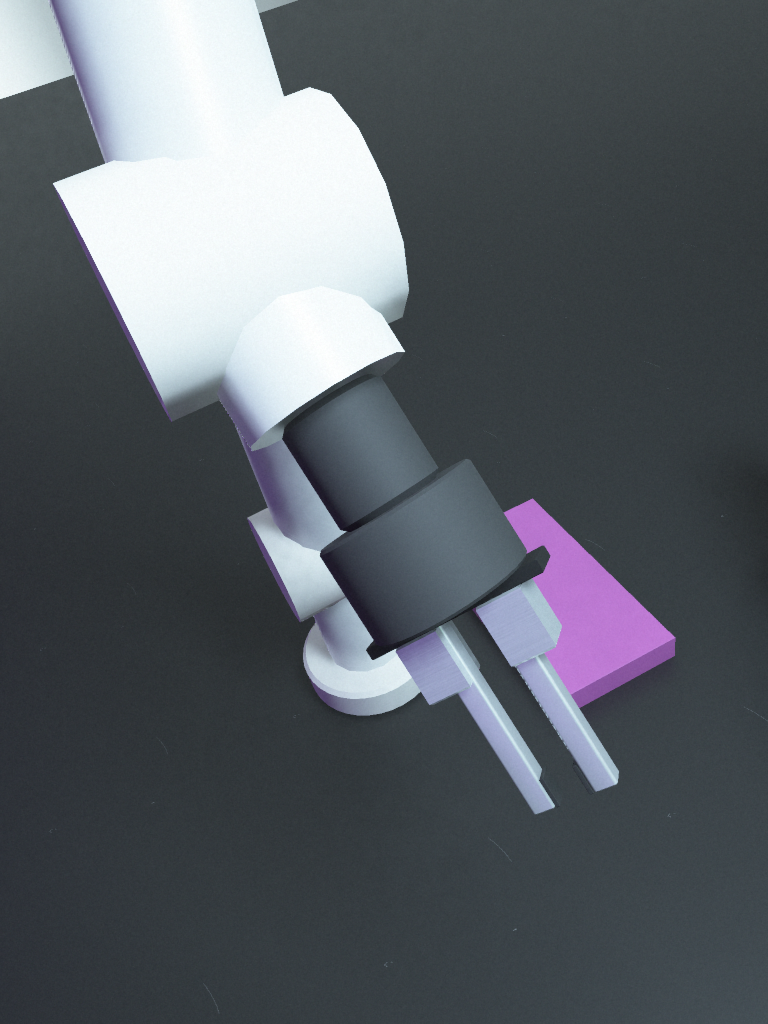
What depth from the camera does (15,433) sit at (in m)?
1.313

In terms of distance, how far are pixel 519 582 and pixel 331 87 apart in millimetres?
2650

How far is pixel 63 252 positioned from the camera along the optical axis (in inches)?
76.31

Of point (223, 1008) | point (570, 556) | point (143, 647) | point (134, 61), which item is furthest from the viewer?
point (143, 647)

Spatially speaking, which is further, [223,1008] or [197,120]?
[223,1008]

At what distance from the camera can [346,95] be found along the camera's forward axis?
8.015 ft

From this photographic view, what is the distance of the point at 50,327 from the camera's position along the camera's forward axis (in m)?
1.611

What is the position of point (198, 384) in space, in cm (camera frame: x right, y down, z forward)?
(-7.1, -4.9, 30.4)

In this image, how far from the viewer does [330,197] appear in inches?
11.43

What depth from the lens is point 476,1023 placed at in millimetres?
545

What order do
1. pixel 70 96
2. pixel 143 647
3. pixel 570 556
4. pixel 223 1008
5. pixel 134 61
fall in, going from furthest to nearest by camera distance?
pixel 70 96 → pixel 143 647 → pixel 570 556 → pixel 223 1008 → pixel 134 61

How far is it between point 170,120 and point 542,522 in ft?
2.076

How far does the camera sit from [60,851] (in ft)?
2.346

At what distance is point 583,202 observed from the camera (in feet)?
4.882

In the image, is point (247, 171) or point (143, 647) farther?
point (143, 647)

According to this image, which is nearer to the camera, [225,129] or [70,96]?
[225,129]

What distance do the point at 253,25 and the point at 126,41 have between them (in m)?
0.049

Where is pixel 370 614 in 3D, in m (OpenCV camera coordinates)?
(-0.005, 0.041, 0.316)

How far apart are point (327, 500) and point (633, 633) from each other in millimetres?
480

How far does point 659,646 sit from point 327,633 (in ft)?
0.970

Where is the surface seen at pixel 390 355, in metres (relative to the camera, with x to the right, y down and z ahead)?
(0.003, -0.062, 0.314)

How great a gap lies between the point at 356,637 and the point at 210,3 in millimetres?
520

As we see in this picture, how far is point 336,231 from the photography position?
294 millimetres
